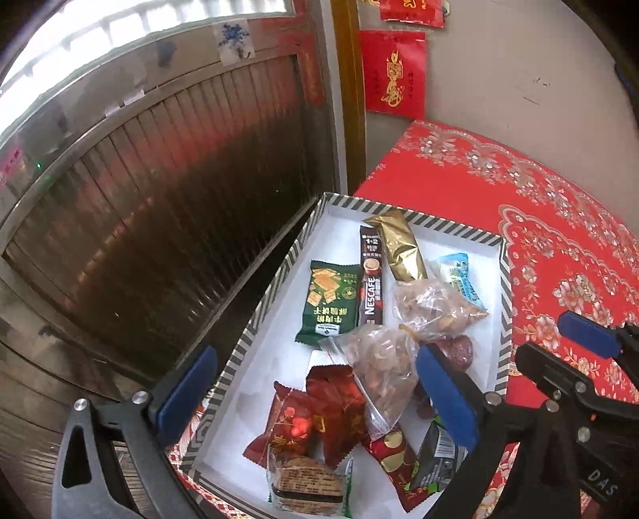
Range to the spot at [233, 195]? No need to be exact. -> 17 inches
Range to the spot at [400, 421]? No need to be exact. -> 7 inches
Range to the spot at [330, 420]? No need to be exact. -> 5 inches
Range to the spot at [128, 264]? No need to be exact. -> 11 inches
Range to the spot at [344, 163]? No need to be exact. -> 27 inches
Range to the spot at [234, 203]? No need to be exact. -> 17 inches
